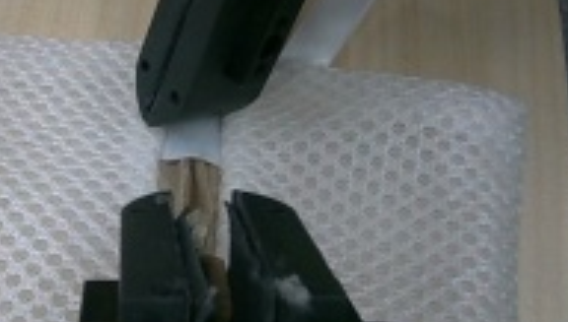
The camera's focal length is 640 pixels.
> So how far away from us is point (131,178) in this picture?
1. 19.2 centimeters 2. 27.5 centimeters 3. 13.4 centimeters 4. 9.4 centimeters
3.
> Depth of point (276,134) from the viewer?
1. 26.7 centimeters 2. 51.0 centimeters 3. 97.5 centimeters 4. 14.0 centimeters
4.
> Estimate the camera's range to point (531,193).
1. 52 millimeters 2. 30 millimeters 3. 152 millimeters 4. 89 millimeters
3.
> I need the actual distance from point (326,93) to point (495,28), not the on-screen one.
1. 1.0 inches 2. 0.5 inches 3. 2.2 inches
3.
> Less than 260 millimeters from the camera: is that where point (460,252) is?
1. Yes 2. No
1.
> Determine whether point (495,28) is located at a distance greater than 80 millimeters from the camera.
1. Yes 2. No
1.
